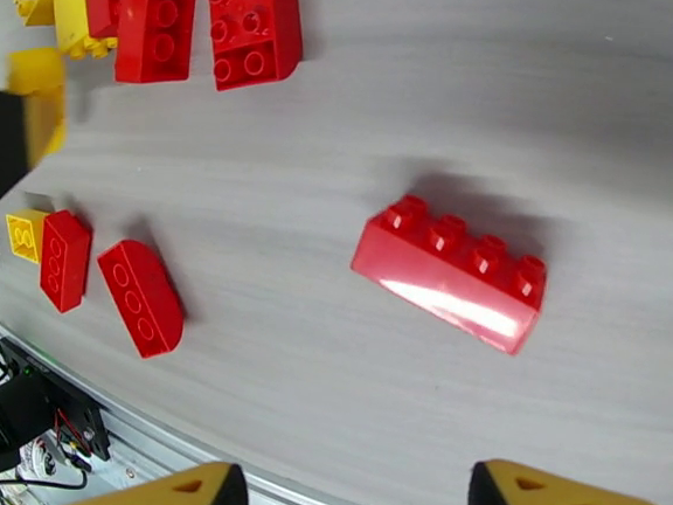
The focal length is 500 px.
If a tool sweeps the red lego at pixel (462, 277) leftward in the camera image, does the red lego at pixel (462, 277) get closer to the yellow lego at pixel (26, 223)?
Yes.

From the camera's viewpoint, would 'go right of the red lego at pixel (462, 277)' be a good hint for finding the yellow lego at pixel (26, 223)?
No.

